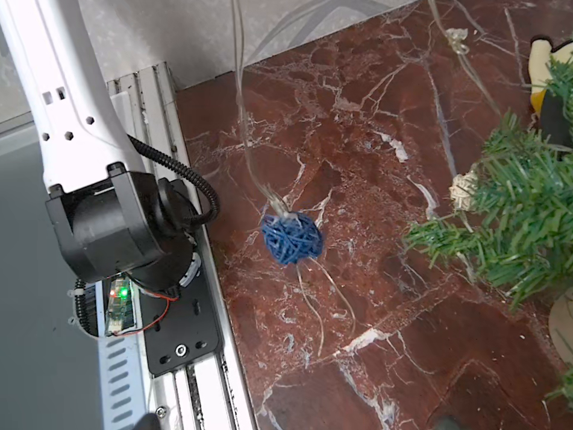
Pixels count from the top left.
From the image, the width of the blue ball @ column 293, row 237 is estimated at 58 millimetres.
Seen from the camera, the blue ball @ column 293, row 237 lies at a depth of 423 millimetres.
